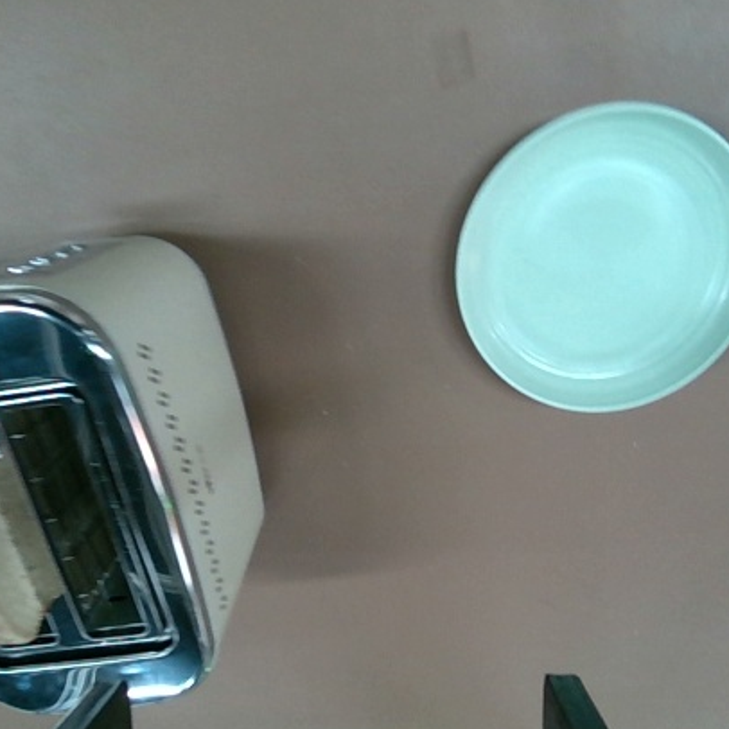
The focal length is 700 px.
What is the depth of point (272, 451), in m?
0.537
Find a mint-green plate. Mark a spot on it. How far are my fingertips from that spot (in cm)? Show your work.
Where the fingertips would meet: at (342, 692), depth ≈ 16.4 cm
Mint-green plate: at (609, 255), depth ≈ 46.6 cm
Forward = object depth - fingertip depth = 46.6 - 16.4 = 30.2 cm
Right of the fingertips ≈ 16.0 cm
Down from the fingertips ≈ -17.9 cm
Total distance = sqrt(forward^2 + right^2 + down^2) = sqrt(30.2^2 + 16.0^2 + (-17.9)^2) = 38.6 cm
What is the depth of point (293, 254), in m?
0.474
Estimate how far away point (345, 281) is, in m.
0.482
